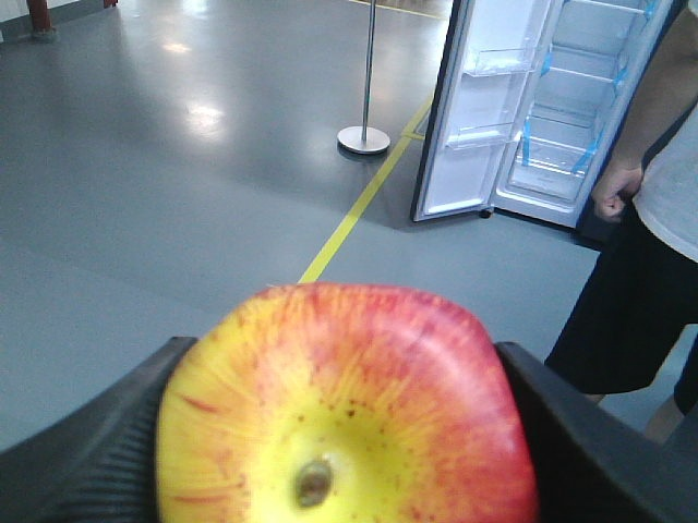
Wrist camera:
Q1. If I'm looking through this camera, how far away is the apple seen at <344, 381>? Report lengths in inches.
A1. Depth: 3.6 inches.

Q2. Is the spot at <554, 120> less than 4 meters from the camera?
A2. yes

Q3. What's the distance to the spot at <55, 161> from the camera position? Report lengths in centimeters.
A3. Roughly 240.9 centimeters.

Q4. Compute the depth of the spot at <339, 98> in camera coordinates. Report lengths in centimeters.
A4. It's roughly 325.7 centimeters from the lens.

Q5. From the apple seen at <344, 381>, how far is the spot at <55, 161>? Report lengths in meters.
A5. roughly 2.685 meters

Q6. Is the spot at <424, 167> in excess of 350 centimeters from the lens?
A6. no

